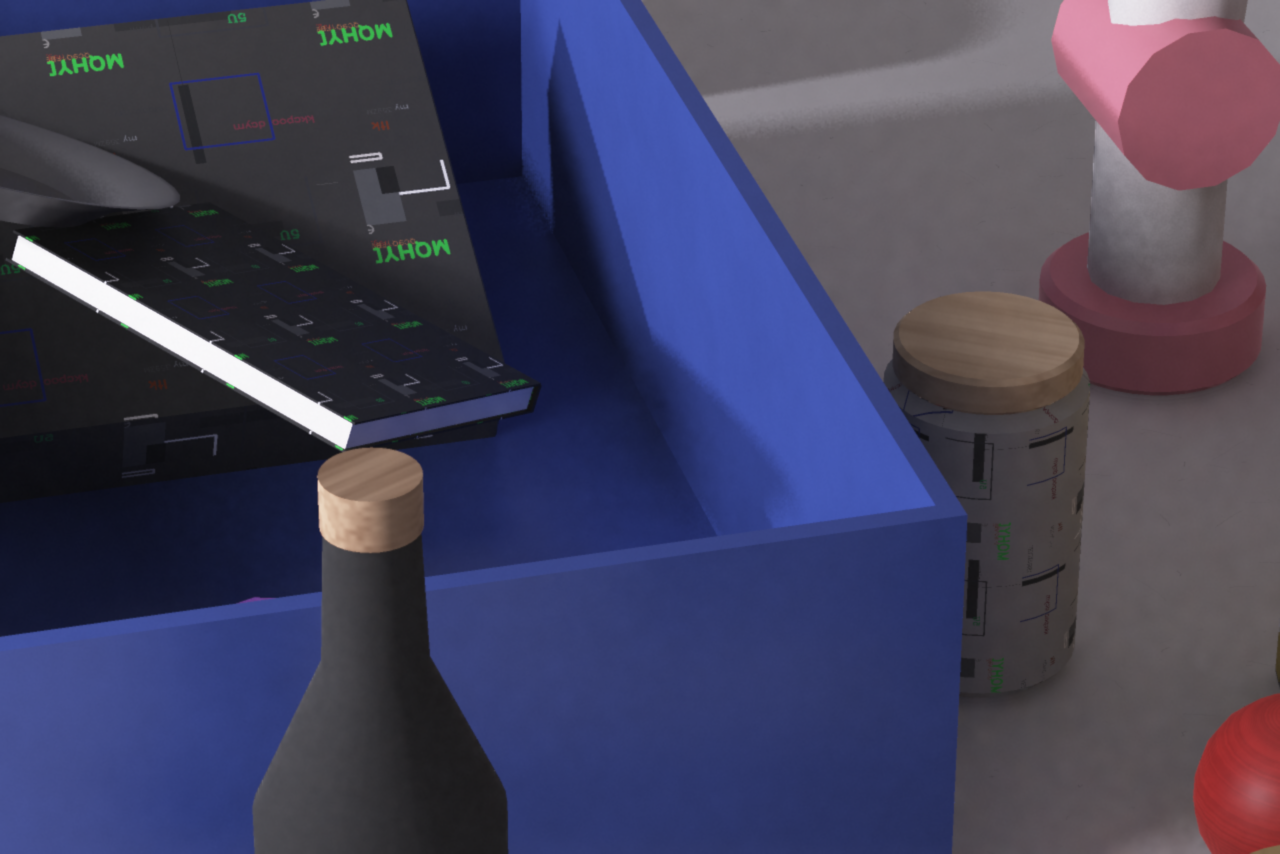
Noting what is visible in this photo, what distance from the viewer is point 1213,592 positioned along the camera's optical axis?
1844mm

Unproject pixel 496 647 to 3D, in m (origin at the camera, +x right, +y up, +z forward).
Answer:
(-0.047, -0.073, 1.544)

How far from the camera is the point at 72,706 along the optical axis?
1.51 m

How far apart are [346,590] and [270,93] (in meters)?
0.66

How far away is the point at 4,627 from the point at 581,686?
33.9 centimetres

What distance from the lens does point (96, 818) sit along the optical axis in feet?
5.04

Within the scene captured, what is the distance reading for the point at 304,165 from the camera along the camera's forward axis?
1948 millimetres

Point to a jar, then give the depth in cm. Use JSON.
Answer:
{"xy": [1004, 469], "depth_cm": 172.1}

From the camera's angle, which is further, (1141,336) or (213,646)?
(1141,336)

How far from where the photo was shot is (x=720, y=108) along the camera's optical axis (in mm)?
2210

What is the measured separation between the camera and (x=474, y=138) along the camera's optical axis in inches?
83.72

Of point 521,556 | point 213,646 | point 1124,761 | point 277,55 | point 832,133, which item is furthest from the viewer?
point 832,133

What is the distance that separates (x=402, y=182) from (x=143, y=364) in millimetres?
143

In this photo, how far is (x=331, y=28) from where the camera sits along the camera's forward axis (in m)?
1.99

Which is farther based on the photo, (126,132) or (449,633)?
(126,132)

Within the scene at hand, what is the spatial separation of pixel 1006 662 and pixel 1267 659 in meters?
0.11

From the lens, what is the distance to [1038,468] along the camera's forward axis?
1725 millimetres

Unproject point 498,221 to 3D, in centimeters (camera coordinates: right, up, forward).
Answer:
(-6.4, 9.3, 210.5)
